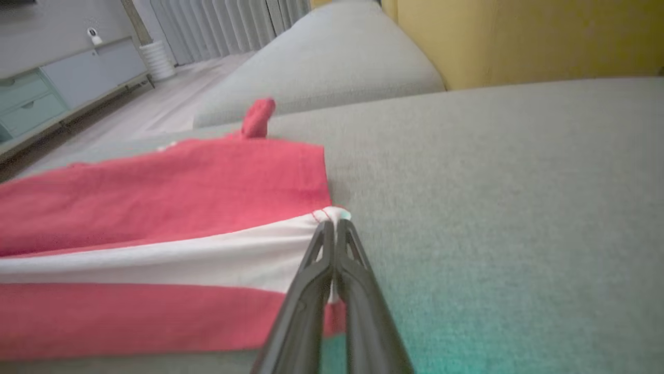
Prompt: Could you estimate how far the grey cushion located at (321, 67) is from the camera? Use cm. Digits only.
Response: 54.0

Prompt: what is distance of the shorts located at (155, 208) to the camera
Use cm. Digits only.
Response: 16.5

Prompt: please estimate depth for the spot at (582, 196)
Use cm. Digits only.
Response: 14.2

